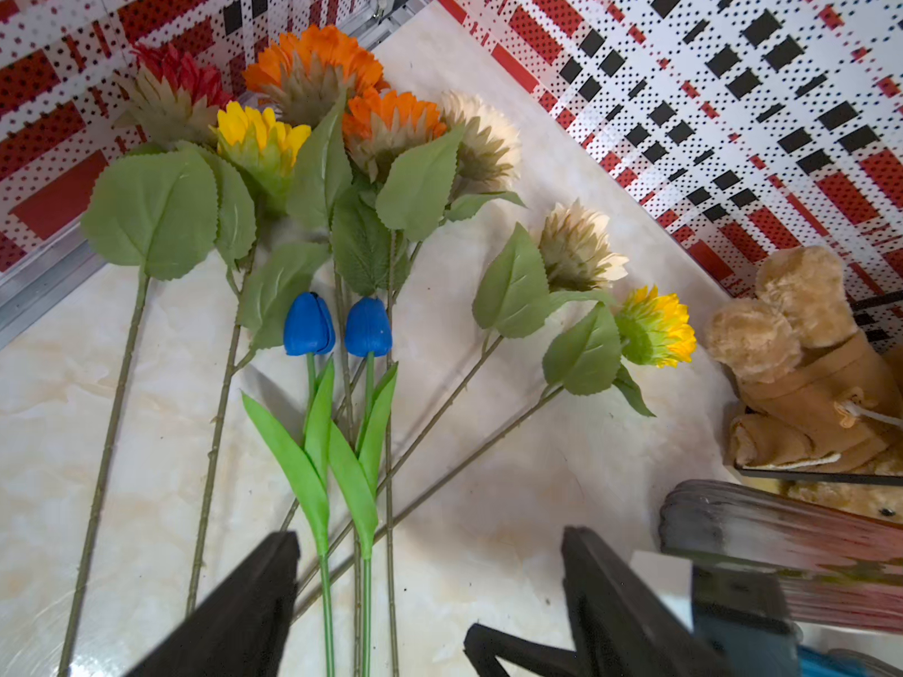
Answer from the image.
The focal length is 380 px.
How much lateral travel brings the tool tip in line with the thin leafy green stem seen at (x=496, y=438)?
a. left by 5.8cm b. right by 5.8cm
b. right by 5.8cm

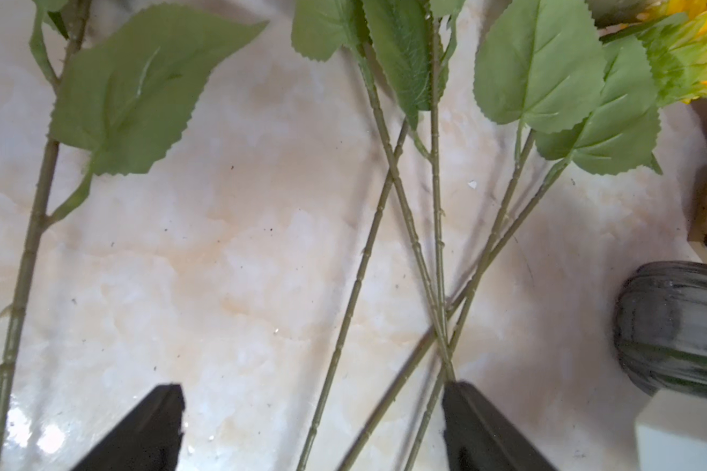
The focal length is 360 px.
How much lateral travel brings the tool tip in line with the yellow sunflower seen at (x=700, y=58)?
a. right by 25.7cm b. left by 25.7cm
a. right by 25.7cm

